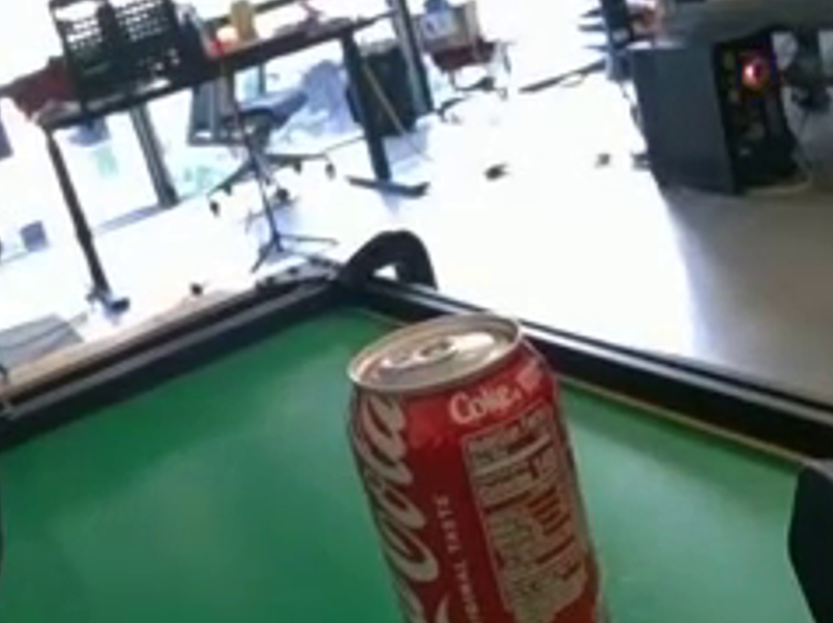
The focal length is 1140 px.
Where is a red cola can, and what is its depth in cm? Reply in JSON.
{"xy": [481, 530], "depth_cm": 32.5}
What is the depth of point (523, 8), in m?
4.61
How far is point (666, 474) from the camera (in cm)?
46.2
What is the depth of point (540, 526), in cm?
32.8
